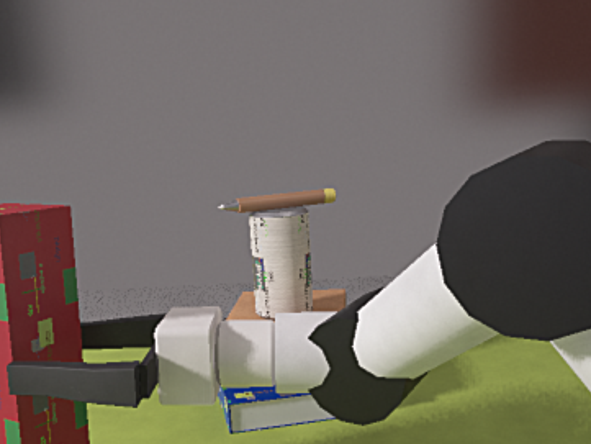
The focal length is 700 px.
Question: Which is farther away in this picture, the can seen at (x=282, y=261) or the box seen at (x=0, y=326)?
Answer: the can

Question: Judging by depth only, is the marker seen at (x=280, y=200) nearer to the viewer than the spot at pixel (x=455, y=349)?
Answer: nope

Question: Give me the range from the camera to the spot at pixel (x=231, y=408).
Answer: around 678 mm

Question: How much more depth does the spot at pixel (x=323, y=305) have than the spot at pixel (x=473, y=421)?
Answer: around 140 mm

